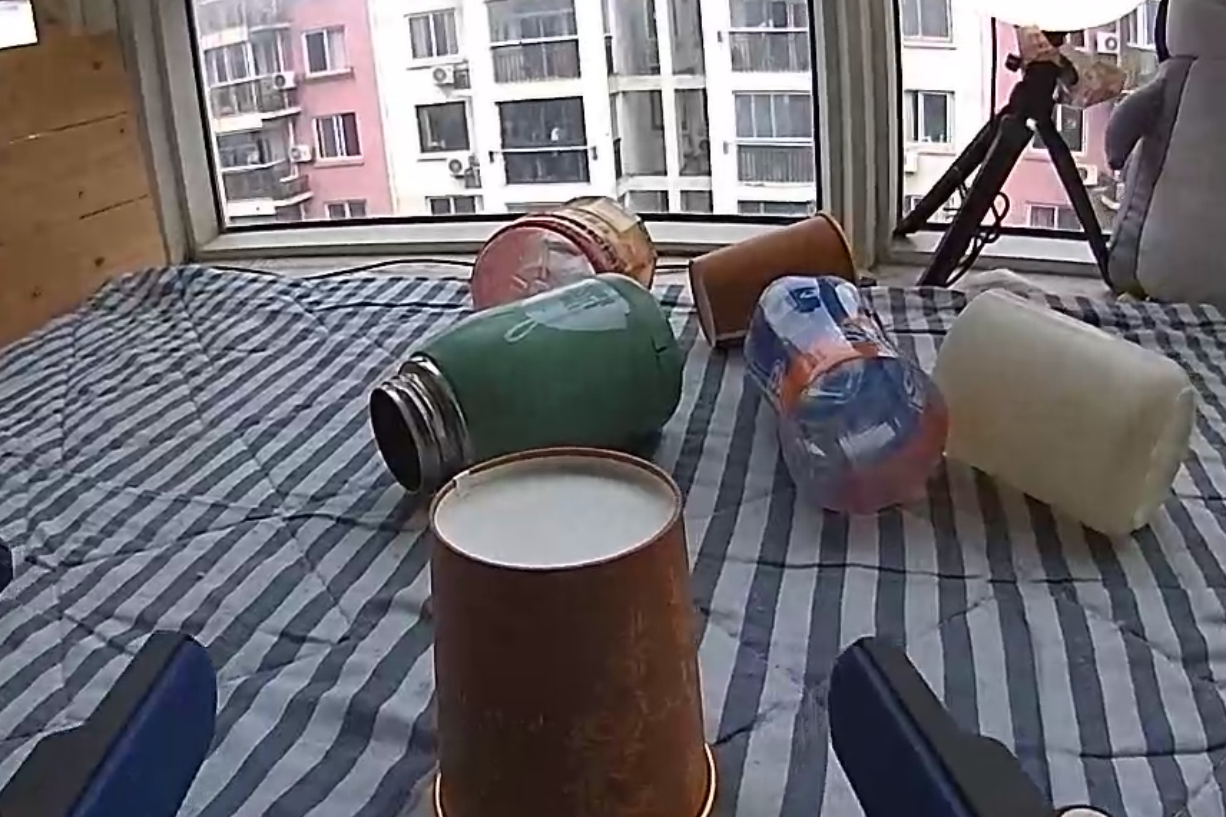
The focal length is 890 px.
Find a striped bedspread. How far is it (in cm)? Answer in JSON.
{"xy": [159, 458], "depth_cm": 43.5}
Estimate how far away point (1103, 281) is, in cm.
58.5
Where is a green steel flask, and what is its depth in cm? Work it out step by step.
Location: (582, 361)
Opposite edges: (371, 415), (679, 346)
Size in pixels = √((679 − 371)² + (415 − 346)²) = 316 px
Real size ≈ 13.3 cm
Depth = focal length × real size ÷ size in pixels = 890 × 13.3 ÷ 316 = 37.5 cm
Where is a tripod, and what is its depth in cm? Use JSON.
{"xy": [1027, 116], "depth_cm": 51.3}
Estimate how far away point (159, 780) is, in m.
0.091
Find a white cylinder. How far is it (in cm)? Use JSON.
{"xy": [1083, 419], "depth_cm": 27.4}
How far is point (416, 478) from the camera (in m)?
0.359
